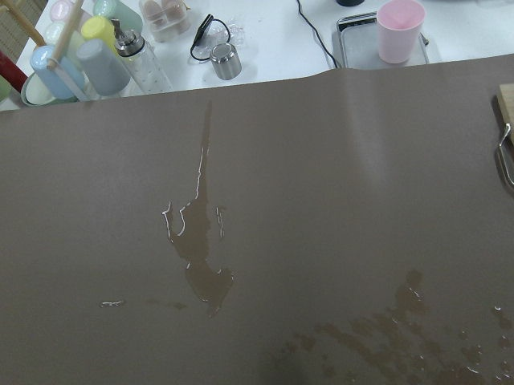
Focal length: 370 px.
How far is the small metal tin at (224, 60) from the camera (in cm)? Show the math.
True span ≈ 7.1 cm
Opposite edges: (219, 44), (231, 78)
Apparent span = √((231 - 219)² + (78 - 44)²) = 36 px
Depth = focal length · true span / apparent span = 370 · 7.1 / 36 = 73.0 cm
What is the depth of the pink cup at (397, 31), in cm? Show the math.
True span ≈ 6.2 cm
Opposite edges: (378, 31), (419, 31)
Apparent span = 419 - 378 = 41 px
Depth = focal length · true span / apparent span = 370 · 6.2 / 41 = 56.0 cm
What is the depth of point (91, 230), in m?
0.559
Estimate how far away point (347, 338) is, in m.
0.418
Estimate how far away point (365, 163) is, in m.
0.514
